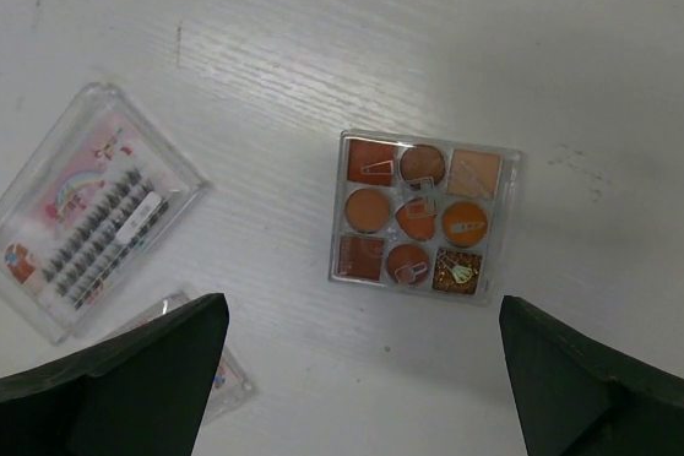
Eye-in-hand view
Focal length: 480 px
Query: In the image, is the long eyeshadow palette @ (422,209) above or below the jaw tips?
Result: In the image, the long eyeshadow palette @ (422,209) is above the jaw tips.
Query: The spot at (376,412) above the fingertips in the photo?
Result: Nope.
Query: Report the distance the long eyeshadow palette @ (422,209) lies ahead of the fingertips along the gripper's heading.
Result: About 0.059 meters along the axis.
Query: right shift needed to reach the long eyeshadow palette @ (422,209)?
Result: yep
